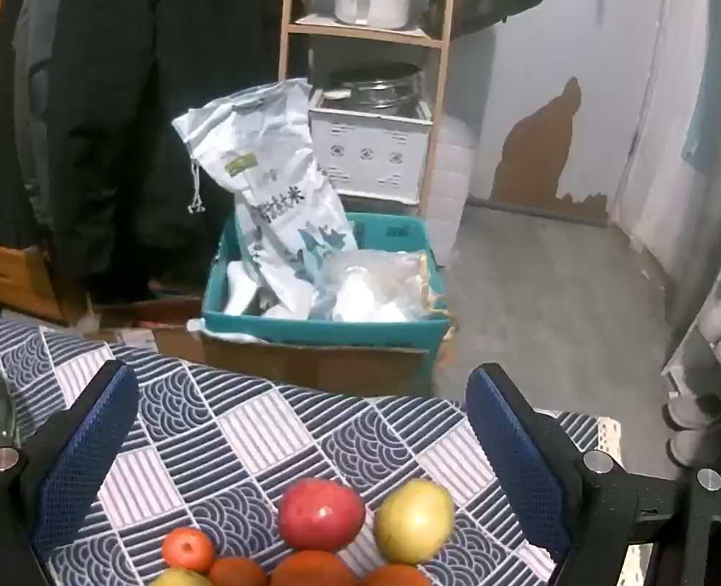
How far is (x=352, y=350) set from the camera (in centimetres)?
62.9

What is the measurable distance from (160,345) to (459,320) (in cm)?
75.9

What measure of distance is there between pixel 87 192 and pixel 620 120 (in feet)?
5.816

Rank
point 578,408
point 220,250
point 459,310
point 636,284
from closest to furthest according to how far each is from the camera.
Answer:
point 220,250 → point 578,408 → point 459,310 → point 636,284

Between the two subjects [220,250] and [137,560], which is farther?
[220,250]

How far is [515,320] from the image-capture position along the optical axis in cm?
121.3

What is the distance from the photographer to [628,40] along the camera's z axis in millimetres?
1250

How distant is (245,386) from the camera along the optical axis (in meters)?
0.459

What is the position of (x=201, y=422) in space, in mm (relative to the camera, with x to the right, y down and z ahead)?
(-161, 138, 430)

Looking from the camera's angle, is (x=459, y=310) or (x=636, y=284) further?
(x=636, y=284)

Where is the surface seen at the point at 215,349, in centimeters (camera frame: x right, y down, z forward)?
(-21.1, 8.5, 62.8)

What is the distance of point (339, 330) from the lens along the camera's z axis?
0.607 m

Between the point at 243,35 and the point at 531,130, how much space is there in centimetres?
122.0

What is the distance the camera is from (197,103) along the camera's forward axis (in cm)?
59.3

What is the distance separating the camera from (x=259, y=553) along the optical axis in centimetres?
34.6

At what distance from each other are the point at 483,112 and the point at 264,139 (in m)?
0.666

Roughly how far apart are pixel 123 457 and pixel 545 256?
4.783 feet

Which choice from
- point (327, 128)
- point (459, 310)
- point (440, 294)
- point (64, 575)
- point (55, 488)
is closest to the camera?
point (55, 488)

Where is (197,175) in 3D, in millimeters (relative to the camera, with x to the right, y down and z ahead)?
(-222, -160, 567)

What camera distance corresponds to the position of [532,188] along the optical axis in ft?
5.449

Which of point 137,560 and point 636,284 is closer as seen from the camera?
point 137,560

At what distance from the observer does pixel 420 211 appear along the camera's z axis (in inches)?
33.13

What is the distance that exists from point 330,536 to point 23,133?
71.7cm
